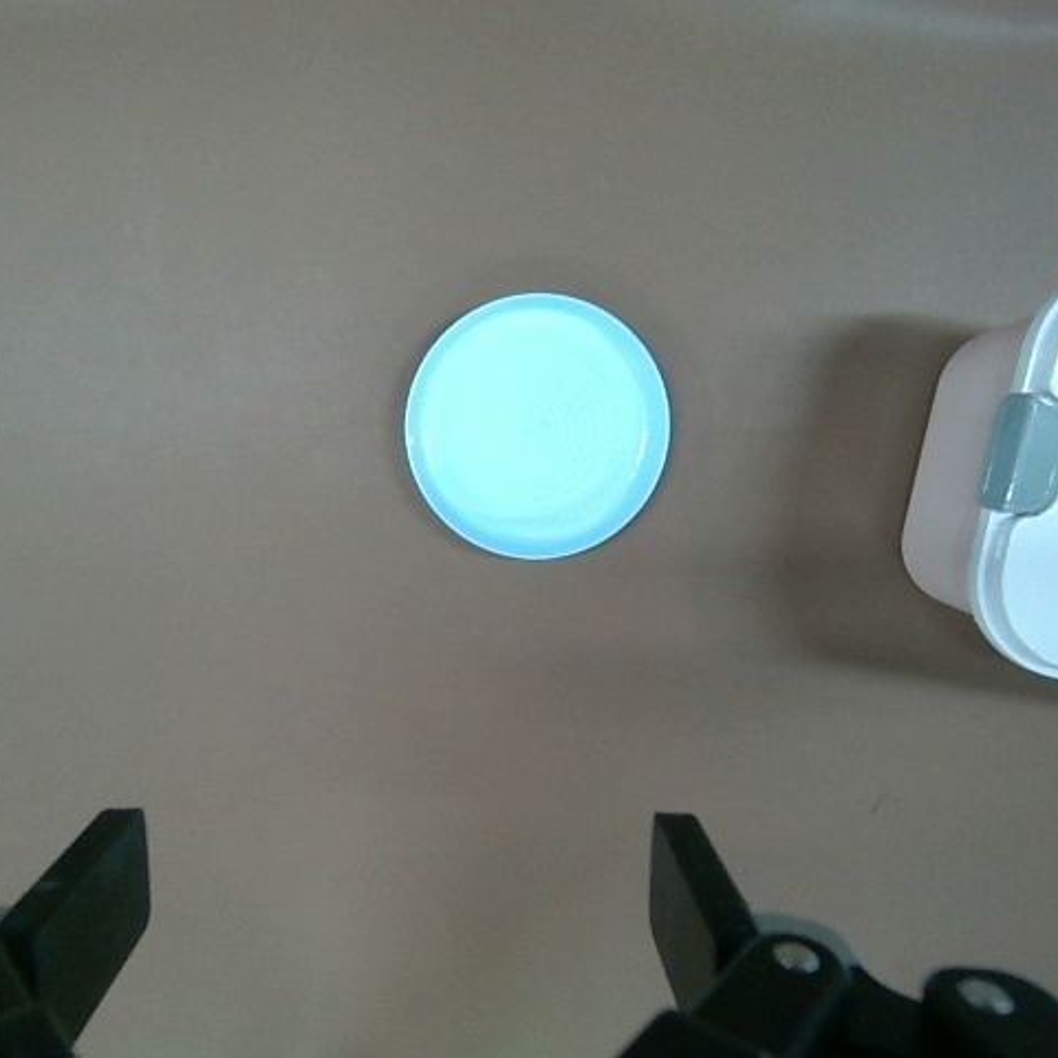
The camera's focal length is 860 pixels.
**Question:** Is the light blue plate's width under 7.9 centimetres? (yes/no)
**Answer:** No.

